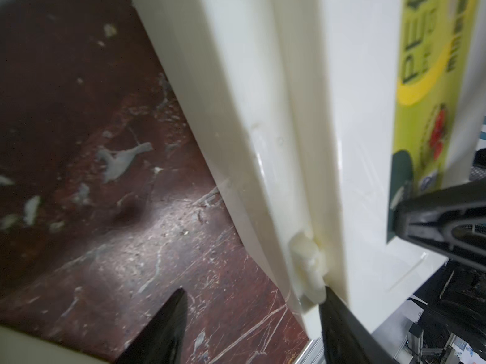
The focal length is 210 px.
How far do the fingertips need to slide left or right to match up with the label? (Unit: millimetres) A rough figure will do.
right by 54
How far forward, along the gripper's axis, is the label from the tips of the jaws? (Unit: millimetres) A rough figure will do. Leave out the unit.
11
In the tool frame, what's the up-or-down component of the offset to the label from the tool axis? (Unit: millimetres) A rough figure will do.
up by 100
